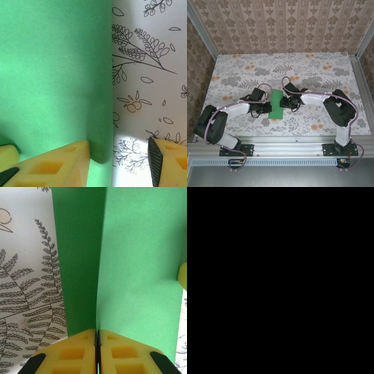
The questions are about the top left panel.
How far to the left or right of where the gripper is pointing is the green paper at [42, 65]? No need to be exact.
It's 42 mm to the left.
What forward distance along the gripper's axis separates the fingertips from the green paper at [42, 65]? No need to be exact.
I'd say 18 mm.
